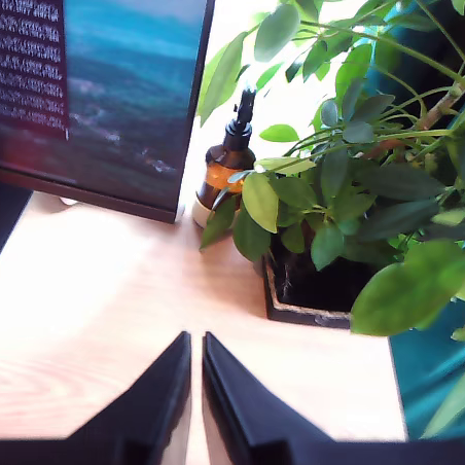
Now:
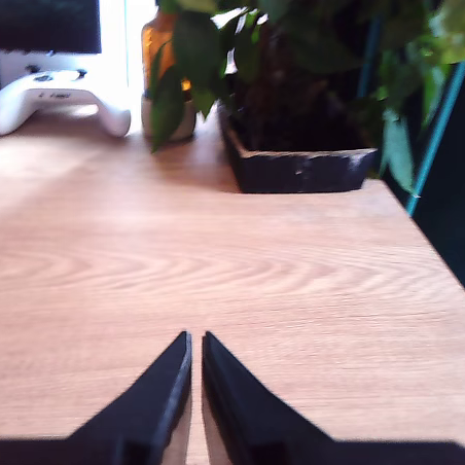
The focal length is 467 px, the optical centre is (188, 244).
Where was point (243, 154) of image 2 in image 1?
[275, 305]
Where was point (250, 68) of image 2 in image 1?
[298, 243]
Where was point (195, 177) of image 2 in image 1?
[233, 291]
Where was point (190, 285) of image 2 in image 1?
hidden
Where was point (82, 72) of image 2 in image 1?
hidden
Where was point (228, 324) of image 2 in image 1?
out of view
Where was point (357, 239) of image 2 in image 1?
[347, 393]
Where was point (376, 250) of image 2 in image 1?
[358, 408]
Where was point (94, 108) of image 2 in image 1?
hidden
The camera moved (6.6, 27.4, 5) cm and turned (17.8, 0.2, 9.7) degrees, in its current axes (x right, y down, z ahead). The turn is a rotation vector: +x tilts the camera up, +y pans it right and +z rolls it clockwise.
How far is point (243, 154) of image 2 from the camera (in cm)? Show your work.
Match in image 1: (275, 305)
Lens distortion: small
Without the rotation = (275, 305) rotated by (-17.8, -0.2, -9.7) degrees = (304, 446)
Parallax in y = 446 - 154 = 292 px
Pixels from centre = 446 - 244 = 202 px
Depth = (focal length * move down - pixels from centre * move ahead) / parallax = (467 * 27.4 - 202 * 5) / 292 = (12795.8 - 1010) / 292 = 11785.8 / 292 = 40.4 cm
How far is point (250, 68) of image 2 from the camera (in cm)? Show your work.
Match in image 1: (298, 243)
Lens distortion: small
Without the rotation = (298, 243) rotated by (-17.8, -0.2, -9.7) degrees = (312, 372)
Parallax in y = 372 - 68 = 304 px
Pixels from centre = 372 - 244 = 128 px
Depth = (focal length * move down - pixels from centre * move ahead) / parallax = (467 * 27.4 - 128 * 5) / 304 = (12795.8 - 640) / 304 = 12155.8 / 304 = 40.0 cm
